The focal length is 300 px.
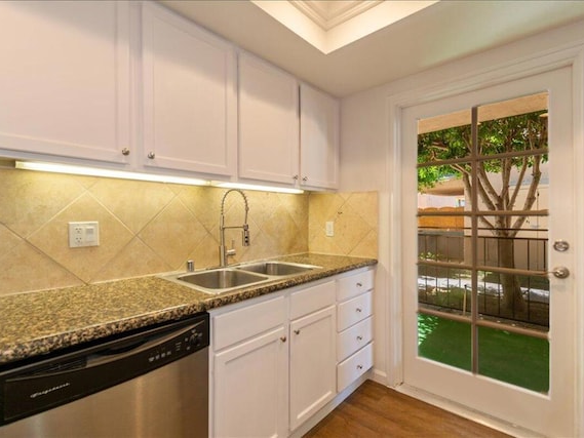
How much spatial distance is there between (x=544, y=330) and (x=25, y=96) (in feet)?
8.75

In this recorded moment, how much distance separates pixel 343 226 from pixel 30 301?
1.94m

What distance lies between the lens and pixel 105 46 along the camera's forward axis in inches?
45.4

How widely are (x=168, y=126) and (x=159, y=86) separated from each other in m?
0.17

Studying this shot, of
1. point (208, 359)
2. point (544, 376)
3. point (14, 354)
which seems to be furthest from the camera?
point (544, 376)

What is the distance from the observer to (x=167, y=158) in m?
1.34

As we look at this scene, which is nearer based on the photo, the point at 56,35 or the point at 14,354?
the point at 14,354

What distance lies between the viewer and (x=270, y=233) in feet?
7.37

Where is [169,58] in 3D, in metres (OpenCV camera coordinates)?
(-0.56, -0.74, 1.35)

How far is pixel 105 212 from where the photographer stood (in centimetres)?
140

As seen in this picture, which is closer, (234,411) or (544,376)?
(234,411)

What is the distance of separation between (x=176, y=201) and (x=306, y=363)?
1.16 m

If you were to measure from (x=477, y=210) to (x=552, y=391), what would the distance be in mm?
1061

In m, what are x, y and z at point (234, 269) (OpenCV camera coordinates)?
(-0.36, 0.31, 1.84)

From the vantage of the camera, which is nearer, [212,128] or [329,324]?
[212,128]

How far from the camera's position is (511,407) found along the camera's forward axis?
1.81 m

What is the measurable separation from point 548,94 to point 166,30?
6.65 feet

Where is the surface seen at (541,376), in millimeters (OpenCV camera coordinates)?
(1406, 894, 1758)

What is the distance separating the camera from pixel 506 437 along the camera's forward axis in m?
1.72

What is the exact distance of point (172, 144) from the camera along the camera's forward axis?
4.46 feet

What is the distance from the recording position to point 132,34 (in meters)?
1.24

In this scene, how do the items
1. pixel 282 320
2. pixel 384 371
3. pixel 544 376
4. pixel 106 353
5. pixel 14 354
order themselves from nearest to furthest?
1. pixel 14 354
2. pixel 106 353
3. pixel 282 320
4. pixel 544 376
5. pixel 384 371

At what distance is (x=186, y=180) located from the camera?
1601mm
